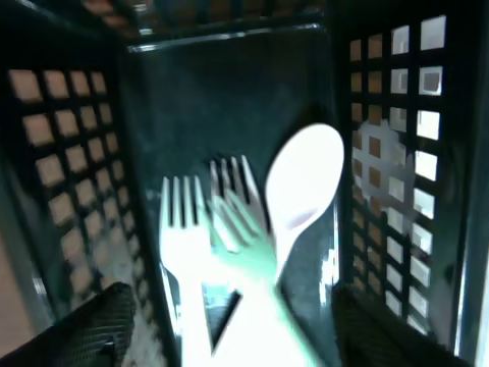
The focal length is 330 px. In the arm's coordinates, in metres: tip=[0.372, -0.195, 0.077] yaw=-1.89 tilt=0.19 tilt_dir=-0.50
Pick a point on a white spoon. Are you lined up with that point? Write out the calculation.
White spoon: pixel (303, 181)
Going straight down, the gripper lands at: (222, 214)
Offset right in the picture ≈ 0.039 m
Offset up in the picture ≈ 0.017 m
Picture right, in the arm's axes = (cos(yaw), sin(yaw)) = (cos(-1.89), sin(-1.89)) = (-0.314, -0.949)
Picture up, in the arm's axes = (-sin(yaw), cos(yaw)) = (0.949, -0.314)
Move = offset right × picture right + offset up × picture up = 0.039 × (-0.314, -0.949) + 0.017 × (0.949, -0.314) = (0.004, -0.042) m
Target = tip + move = (0.372, -0.195) + (0.004, -0.042) = (0.376, -0.237) m
Distance to move = √(0.004² + (-0.042)²) = 0.042 m
Lined up (within 0.02 m)? 0.042 ≥ 0.02, so no
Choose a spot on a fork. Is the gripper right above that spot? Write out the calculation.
Fork: pixel (184, 246)
Going straight down, the gripper lands at: (222, 214)
Offset right in the picture ≈ -0.020 m
Offset up in the picture ≈ -0.017 m
Picture right, in the arm's axes = (cos(yaw), sin(yaw)) = (cos(-1.89), sin(-1.89)) = (-0.314, -0.949)
Picture up, in the arm's axes = (-sin(yaw), cos(yaw)) = (0.949, -0.314)
Move = offset right × picture right + offset up × picture up = -0.020 × (-0.314, -0.949) + (-0.017) × (0.949, -0.314) = (-0.010, 0.024) m
Target = tip + move = (0.372, -0.195) + (-0.010, 0.024) = (0.362, -0.171) m
Distance to move = √((-0.010)² + 0.024²) = 0.026 m
Lined up (within 0.02 m)? 0.026 ≥ 0.02, so no
